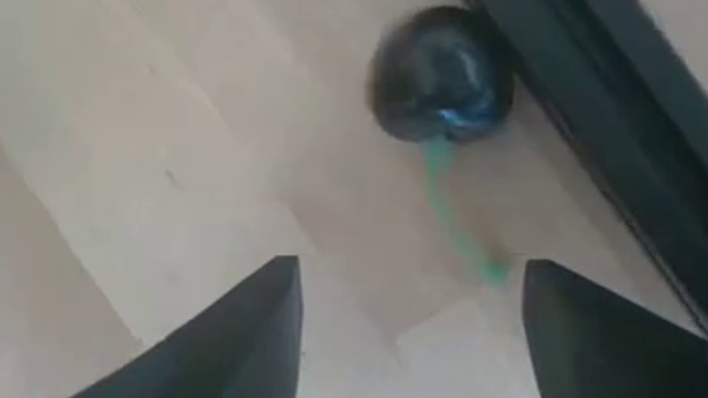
**Question:** Would moving the green stem near (x=447, y=212) a bit to the left, as the camera sees it, bring it sideways closer to the black frame rail near (x=612, y=99)?
**Answer:** no

**Question:** Suppose the gripper picks items starting from the bottom of the frame and working up. Which of the black frame rail near (x=612, y=99) or the green stem near (x=447, y=212) does it pick second?
**Answer:** the black frame rail

**Question:** Drawing a vertical line through the green stem near (x=447, y=212), how many of the black frame rail near (x=612, y=99) and the green stem near (x=447, y=212) lie strictly to its right in the picture: none or one?
**Answer:** one

**Question:** Calling sorted(objects, key=lambda o: o.y) on pixel coordinates with y pointing down, which is last, the black frame rail near (x=612, y=99) or the green stem near (x=447, y=212)?
**Answer:** the green stem

